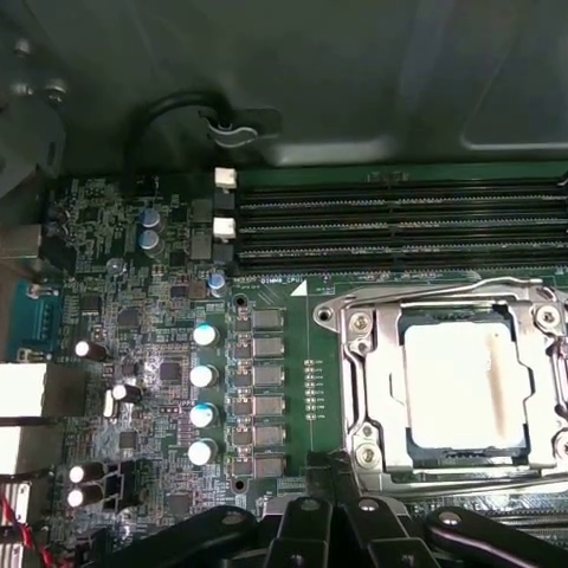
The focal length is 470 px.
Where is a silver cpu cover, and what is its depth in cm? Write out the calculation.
Position in the image: (460, 393)
Opposite edges: (455, 287), (469, 492)
Size in pixels = √((469 − 455)² + (492 − 287)²) = 205 px
Actual size ≈ 7.3 cm
Depth = focal length × actual size / size in pixels = 470 × 7.3 / 205 = 16.7 cm
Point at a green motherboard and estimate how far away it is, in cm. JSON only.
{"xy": [131, 301], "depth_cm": 18.2}
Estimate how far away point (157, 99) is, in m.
0.16
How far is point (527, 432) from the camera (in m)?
0.16
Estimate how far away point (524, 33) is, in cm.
13.3
